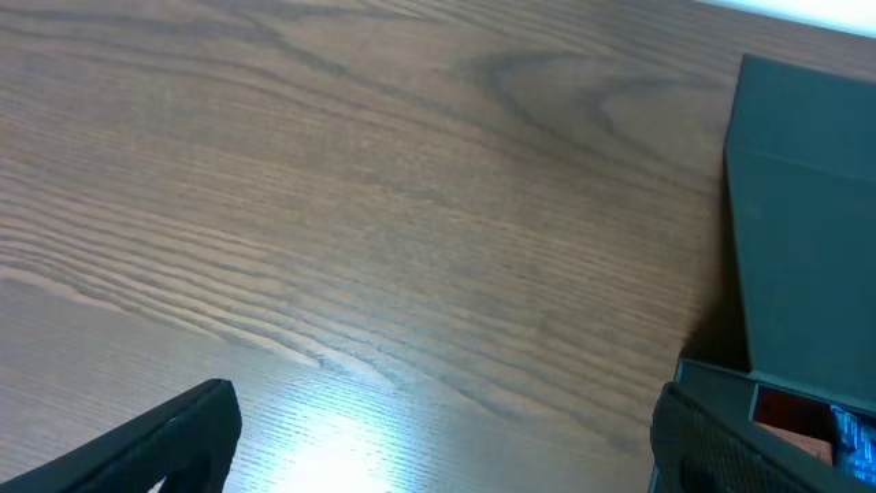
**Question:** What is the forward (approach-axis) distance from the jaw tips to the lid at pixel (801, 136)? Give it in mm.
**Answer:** approximately 272 mm

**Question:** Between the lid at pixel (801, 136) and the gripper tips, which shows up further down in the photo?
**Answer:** the gripper tips

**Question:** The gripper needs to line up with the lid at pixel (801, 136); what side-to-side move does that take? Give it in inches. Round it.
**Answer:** right 11 in

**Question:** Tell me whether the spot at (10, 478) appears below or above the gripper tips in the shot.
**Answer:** below

